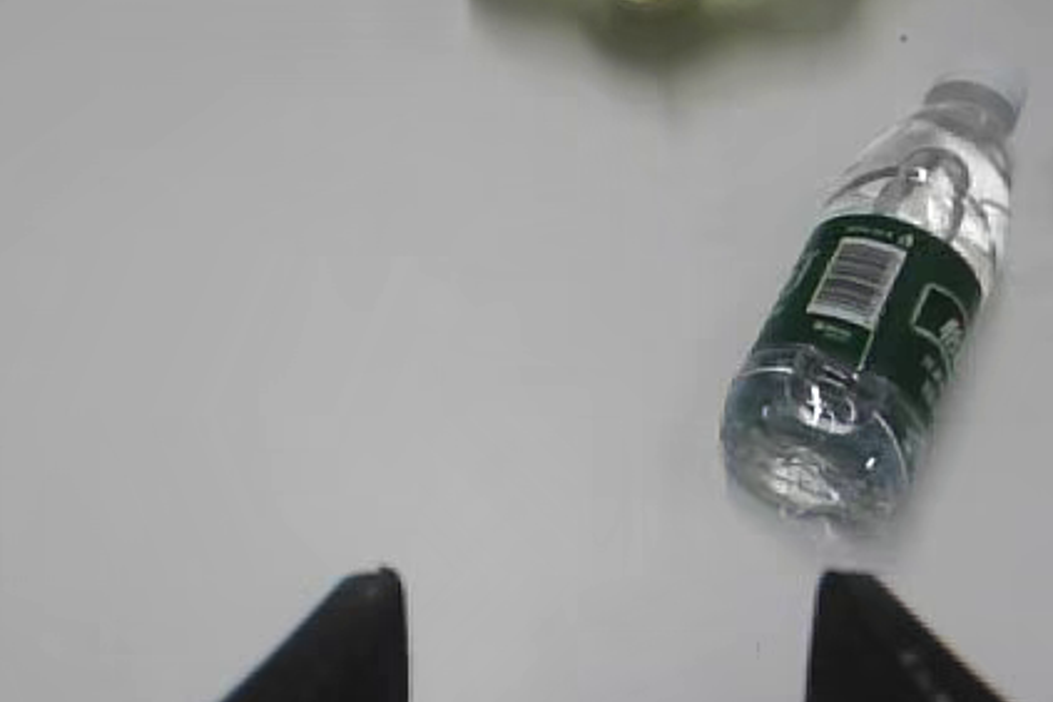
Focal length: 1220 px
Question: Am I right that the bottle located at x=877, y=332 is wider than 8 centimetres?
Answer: No.

